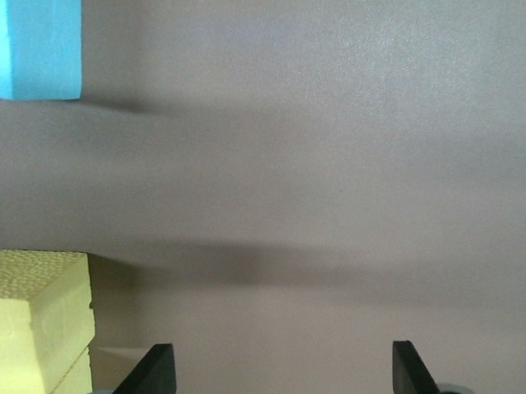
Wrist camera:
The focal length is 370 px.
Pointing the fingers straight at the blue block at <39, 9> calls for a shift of 10.7 cm left and 14.8 cm up.
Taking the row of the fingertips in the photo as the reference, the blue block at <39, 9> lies above it.
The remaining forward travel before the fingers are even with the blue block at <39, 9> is 1.7 cm.
